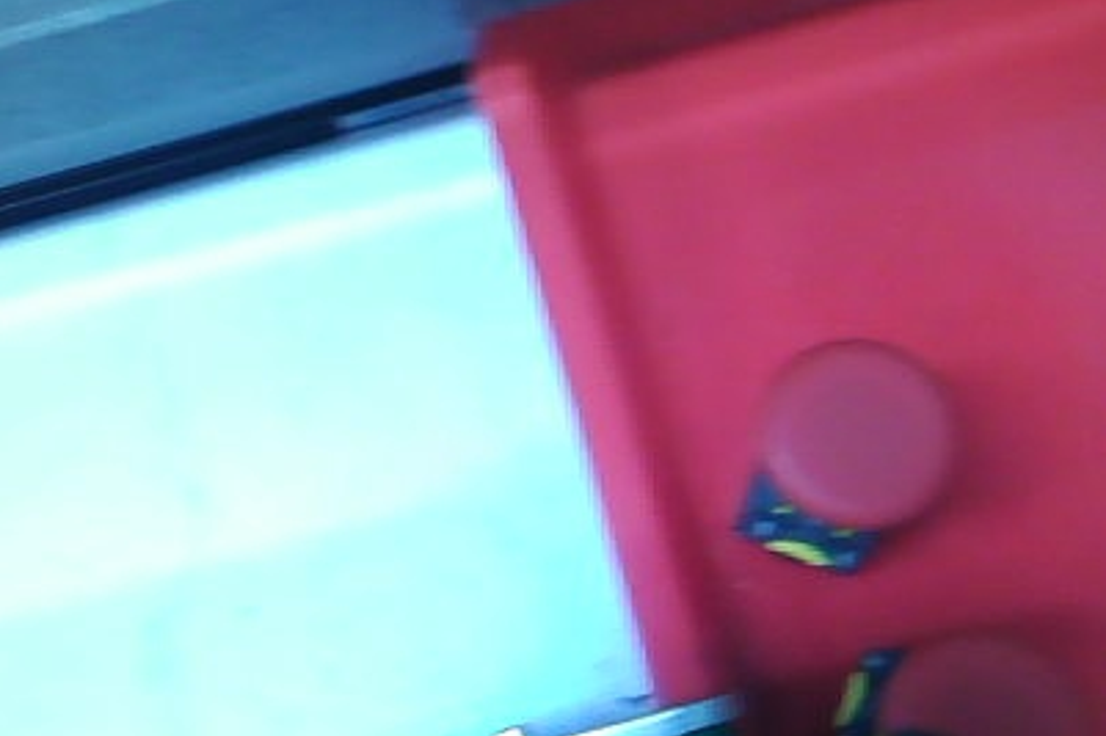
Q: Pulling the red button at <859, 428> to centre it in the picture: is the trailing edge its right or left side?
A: Right.
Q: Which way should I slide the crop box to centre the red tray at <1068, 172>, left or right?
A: Right.
